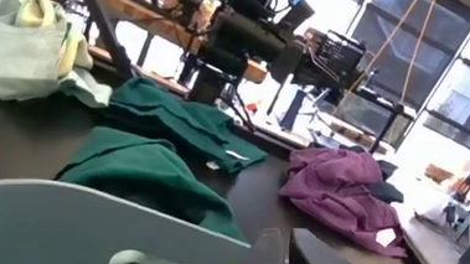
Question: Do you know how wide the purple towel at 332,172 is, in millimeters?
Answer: Roughly 201 millimeters.

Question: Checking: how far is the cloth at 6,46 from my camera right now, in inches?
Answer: Roughly 19.0 inches.

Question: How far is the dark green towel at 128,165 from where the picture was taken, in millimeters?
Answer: Roughly 286 millimeters.

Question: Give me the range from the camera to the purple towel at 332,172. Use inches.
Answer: Roughly 24.0 inches.

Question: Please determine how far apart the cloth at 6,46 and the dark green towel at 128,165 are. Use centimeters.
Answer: Roughly 32.6 centimeters.

